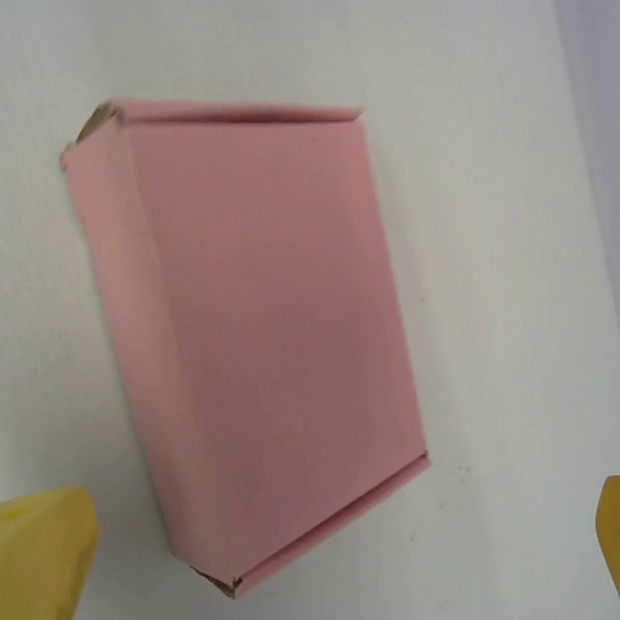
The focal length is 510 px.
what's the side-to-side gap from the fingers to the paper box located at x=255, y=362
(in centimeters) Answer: left: 2.6
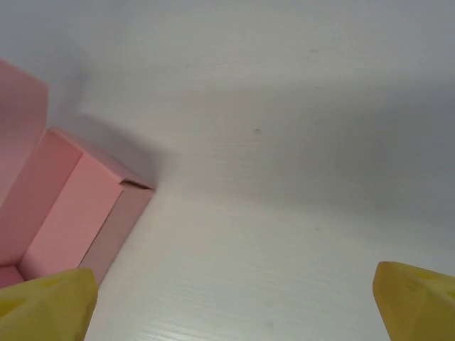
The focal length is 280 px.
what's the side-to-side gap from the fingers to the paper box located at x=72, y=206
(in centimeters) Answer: left: 15.1
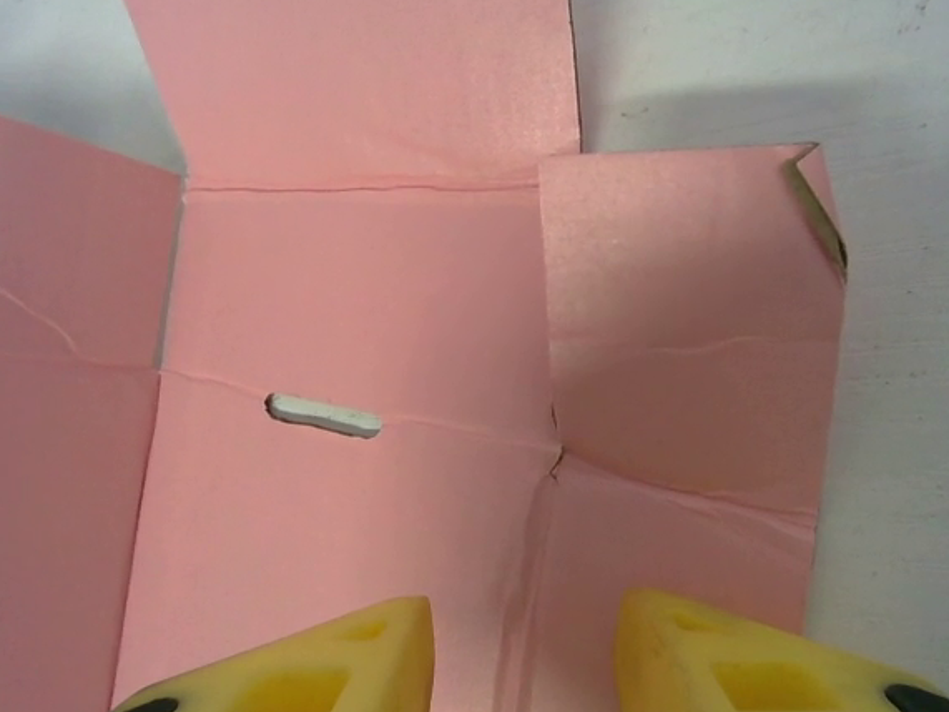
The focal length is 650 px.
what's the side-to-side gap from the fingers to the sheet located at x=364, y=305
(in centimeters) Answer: left: 2.7
